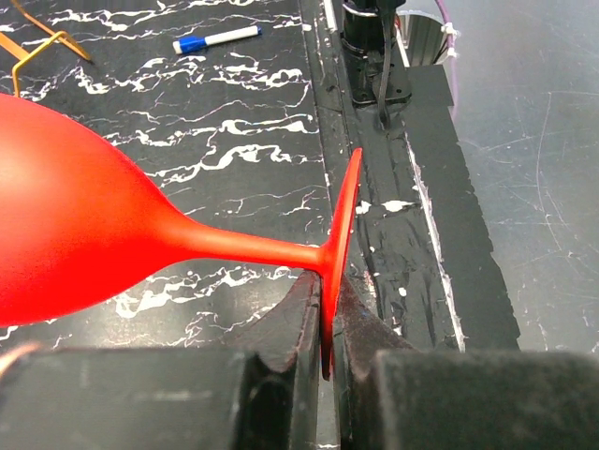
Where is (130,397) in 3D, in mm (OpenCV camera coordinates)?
(-13, 13, 32)

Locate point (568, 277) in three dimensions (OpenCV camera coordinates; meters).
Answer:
(0.252, 0.050, 0.357)

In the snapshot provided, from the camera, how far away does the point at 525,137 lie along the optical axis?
1.395ft

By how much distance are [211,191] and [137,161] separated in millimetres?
97

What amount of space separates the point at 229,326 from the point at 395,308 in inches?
6.03

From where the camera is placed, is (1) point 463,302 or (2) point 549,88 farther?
(2) point 549,88

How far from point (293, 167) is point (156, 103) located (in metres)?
0.192

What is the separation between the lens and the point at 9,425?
0.104 ft

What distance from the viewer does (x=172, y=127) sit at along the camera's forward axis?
47.9cm

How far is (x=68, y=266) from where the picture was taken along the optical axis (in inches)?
4.85

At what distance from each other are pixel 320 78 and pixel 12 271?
43.2cm

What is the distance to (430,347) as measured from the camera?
0.349 meters

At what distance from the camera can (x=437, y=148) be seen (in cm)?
43.0

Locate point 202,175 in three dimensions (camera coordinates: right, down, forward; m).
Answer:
(-0.104, -0.053, 0.447)

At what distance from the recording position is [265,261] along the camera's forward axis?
0.136 m

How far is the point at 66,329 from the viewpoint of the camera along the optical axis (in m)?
0.391

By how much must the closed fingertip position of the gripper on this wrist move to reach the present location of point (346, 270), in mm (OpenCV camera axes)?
(37, 25, 245)

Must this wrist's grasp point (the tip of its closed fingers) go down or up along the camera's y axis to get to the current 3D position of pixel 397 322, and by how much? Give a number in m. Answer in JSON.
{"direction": "down", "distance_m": 0.069}

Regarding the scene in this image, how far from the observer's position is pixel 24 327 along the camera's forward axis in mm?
396

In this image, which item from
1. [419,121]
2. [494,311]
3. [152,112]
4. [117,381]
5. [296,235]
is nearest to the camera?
[117,381]

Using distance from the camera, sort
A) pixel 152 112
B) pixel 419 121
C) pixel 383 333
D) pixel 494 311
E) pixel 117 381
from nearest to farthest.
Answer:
pixel 117 381, pixel 383 333, pixel 494 311, pixel 419 121, pixel 152 112

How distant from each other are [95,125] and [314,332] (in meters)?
0.488

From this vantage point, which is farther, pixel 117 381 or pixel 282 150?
pixel 282 150

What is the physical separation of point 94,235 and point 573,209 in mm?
427

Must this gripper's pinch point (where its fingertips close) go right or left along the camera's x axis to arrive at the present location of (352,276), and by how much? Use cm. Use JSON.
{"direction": "right", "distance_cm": 4.2}

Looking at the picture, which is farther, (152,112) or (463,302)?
(152,112)

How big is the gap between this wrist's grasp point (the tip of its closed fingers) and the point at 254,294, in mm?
246
